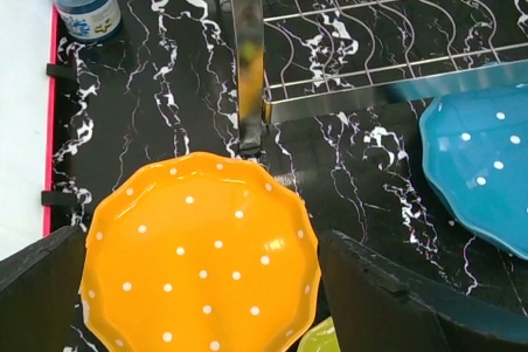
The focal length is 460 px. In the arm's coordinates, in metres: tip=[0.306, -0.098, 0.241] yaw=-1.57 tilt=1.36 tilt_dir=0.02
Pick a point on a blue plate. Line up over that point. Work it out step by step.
Blue plate: at (502, 145)
Going straight down, the gripper lands at: (227, 350)
Offset right in the picture ≈ 0.247 m
Offset up in the picture ≈ 0.169 m
Picture right, in the arm's axes = (cos(yaw), sin(yaw)) = (cos(-1.57), sin(-1.57)) = (0.001, -1.000)
Picture up, in the arm's axes = (-sin(yaw), cos(yaw)) = (1.000, 0.001)
Move = offset right × picture right + offset up × picture up = 0.247 × (0.001, -1.000) + 0.169 × (1.000, 0.001) = (0.169, -0.247) m
Goal = tip + move = (0.306, -0.098) + (0.169, -0.247) = (0.475, -0.345) m
Length of the move = √(0.169² + (-0.247)²) = 0.299 m
Already lined up (within 0.02 m)? 0.299 ≥ 0.02, so no
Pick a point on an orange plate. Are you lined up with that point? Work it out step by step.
Orange plate: at (201, 280)
Going straight down, the gripper lands at: (227, 350)
Offset right in the picture ≈ -0.020 m
Offset up in the picture ≈ 0.055 m
Picture right, in the arm's axes = (cos(yaw), sin(yaw)) = (cos(-1.57), sin(-1.57)) = (0.001, -1.000)
Picture up, in the arm's axes = (-sin(yaw), cos(yaw)) = (1.000, 0.001)
Move = offset right × picture right + offset up × picture up = -0.020 × (0.001, -1.000) + 0.055 × (1.000, 0.001) = (0.055, 0.020) m
Goal = tip + move = (0.306, -0.098) + (0.055, 0.020) = (0.361, -0.078) m
Length of the move = √(0.055² + 0.020²) = 0.059 m
Lined up (within 0.02 m)? 0.059 ≥ 0.02, so no
